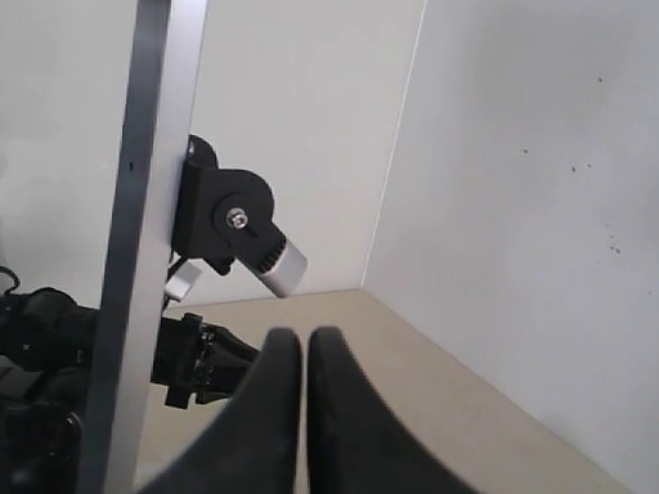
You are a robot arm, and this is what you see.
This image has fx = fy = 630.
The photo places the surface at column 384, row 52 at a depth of 1261 millimetres.
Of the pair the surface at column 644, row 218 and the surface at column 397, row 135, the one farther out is the surface at column 397, row 135.
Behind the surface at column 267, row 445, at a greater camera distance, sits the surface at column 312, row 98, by 1132 millimetres.
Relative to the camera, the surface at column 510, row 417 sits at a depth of 1100 millimetres.
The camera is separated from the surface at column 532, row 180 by 1079 millimetres.
